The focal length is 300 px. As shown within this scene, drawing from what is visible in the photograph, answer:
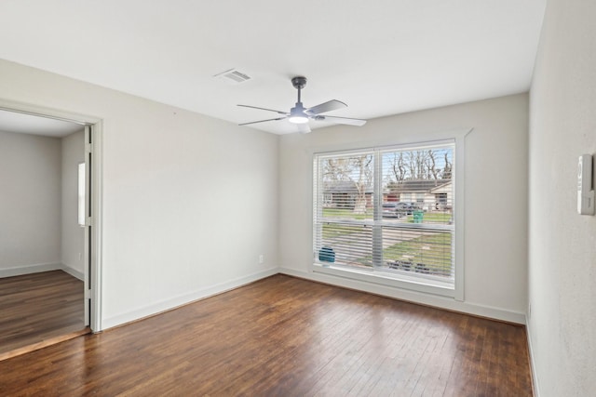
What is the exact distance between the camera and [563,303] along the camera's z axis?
1.21 m

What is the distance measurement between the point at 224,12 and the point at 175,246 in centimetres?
298

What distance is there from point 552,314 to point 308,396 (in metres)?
1.65

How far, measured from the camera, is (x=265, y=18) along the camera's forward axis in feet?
6.57

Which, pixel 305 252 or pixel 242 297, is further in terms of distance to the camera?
pixel 305 252

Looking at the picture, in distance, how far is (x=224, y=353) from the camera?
110 inches

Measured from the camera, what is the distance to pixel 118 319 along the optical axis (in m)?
3.37

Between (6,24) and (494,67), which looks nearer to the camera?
(6,24)

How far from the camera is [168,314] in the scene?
12.1 ft

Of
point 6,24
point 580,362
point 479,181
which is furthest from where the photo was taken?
point 479,181

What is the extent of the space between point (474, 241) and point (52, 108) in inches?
190

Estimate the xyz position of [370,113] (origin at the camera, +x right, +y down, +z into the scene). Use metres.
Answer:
(1.02, -1.19, 4.21)

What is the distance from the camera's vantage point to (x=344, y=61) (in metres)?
2.63

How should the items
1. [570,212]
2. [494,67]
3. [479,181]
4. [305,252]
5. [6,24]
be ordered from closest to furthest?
[570,212], [6,24], [494,67], [479,181], [305,252]

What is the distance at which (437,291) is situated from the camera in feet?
12.9

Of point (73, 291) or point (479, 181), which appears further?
point (73, 291)

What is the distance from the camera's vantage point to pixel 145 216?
3.64 meters

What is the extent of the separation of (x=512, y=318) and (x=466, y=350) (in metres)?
1.04

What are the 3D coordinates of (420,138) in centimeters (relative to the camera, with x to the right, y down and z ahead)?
(166, -81, 405)

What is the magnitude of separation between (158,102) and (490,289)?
15.3 feet

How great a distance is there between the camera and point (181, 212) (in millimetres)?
4031

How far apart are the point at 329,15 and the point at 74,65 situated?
2370mm

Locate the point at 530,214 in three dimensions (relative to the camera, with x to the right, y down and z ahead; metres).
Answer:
(2.33, 0.16, 3.00)
